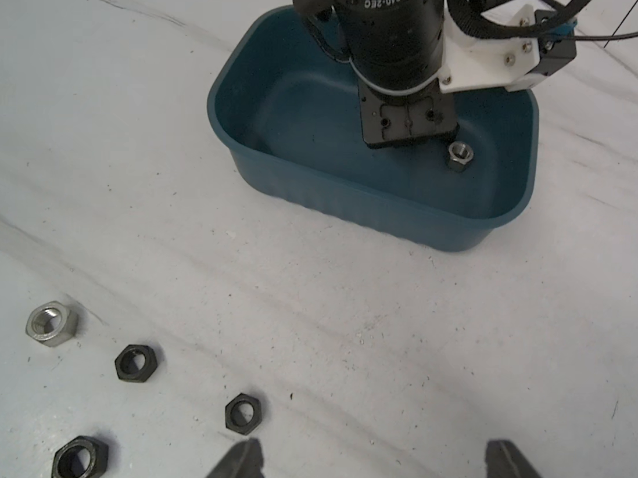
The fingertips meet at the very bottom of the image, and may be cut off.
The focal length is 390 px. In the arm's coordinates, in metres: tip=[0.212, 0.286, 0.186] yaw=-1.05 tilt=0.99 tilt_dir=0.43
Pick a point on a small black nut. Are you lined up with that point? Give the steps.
Small black nut: at (240, 424)
Going straight down, the gripper lands at: (339, 472)
Error right in the image ≈ -0.064 m
Error up in the image ≈ 0.024 m
Image right, in the arm's axes = (cos(yaw), sin(yaw)) = (cos(-1.05), sin(-1.05)) = (0.498, -0.867)
Image up, in the arm's axes = (-sin(yaw), cos(yaw)) = (0.867, 0.498)
Move = error right × image right + error up × image up = -0.064 × (0.498, -0.867) + 0.024 × (0.867, 0.498) = (-0.011, 0.067) m
Goal = tip + move = (0.212, 0.286) + (-0.011, 0.067) = (0.201, 0.353) m
Distance to move = √((-0.011)² + 0.067²) = 0.068 m
Lined up (within 0.02 m)? 0.068 ≥ 0.02, so no
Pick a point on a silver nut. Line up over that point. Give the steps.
Silver nut: at (50, 327)
Going straight down, the gripper lands at: (339, 472)
Error right in the image ≈ -0.196 m
Error up in the image ≈ 0.076 m
Image right, in the arm's axes = (cos(yaw), sin(yaw)) = (cos(-1.05), sin(-1.05)) = (0.498, -0.867)
Image up, in the arm's axes = (-sin(yaw), cos(yaw)) = (0.867, 0.498)
Move = error right × image right + error up × image up = -0.196 × (0.498, -0.867) + 0.076 × (0.867, 0.498) = (-0.032, 0.208) m
Goal = tip + move = (0.212, 0.286) + (-0.032, 0.208) = (0.180, 0.494) m
Distance to move = √((-0.032)² + 0.208²) = 0.210 m
Lined up before the move (within 0.02 m)? 0.210 ≥ 0.02, so no
